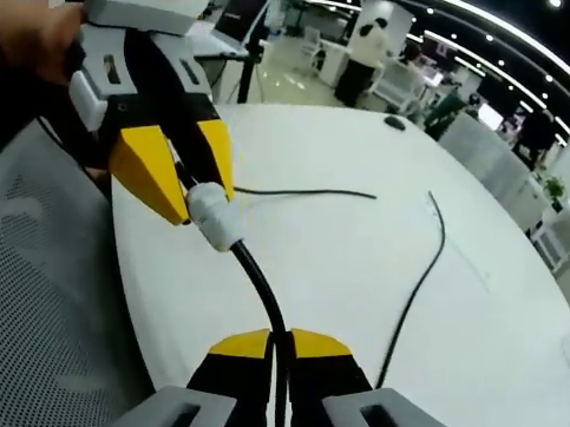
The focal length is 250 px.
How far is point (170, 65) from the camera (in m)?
0.124
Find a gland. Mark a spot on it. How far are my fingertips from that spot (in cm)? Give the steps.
Where the fingertips would meet: pixel (278, 324), depth ~ 12.5 cm
Gland: pixel (211, 216), depth ~ 10.6 cm
Forward = object depth - fingertip depth = 10.6 - 12.5 = -1.9 cm
Right of the fingertips ~ -2.9 cm
Down from the fingertips ~ -5.9 cm
Distance = sqrt(forward**2 + right**2 + down**2) = sqrt((-1.9)**2 + (-2.9)**2 + (-5.9)**2) = 6.8 cm
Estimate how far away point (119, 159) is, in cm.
9.6
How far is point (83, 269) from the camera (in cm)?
22.3
